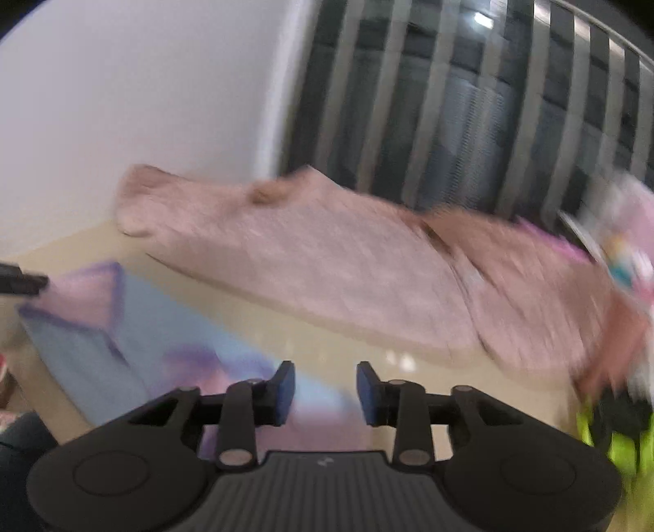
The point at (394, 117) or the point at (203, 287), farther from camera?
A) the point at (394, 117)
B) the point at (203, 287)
A
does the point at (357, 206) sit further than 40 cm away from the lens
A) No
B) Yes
B
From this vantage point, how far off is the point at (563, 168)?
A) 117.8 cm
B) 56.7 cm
B
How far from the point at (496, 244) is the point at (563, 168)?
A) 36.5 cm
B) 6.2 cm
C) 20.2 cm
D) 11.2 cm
A
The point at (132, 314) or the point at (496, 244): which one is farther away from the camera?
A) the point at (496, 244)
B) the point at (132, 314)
A
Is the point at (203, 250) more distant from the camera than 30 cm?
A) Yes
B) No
A
